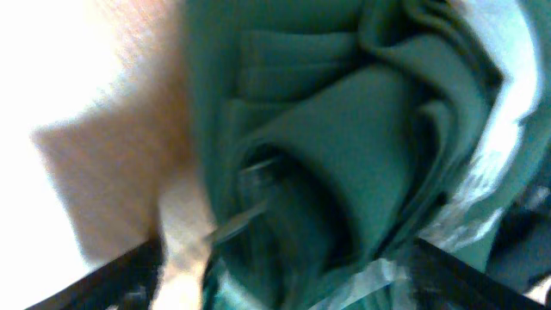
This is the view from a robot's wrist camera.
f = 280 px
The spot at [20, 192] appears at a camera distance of 76 mm.
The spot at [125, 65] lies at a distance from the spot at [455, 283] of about 102 mm.
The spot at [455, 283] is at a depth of 69 mm.
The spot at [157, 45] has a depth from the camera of 76 mm.
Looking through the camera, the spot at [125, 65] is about 75 mm away.
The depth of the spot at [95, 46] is 71 mm.
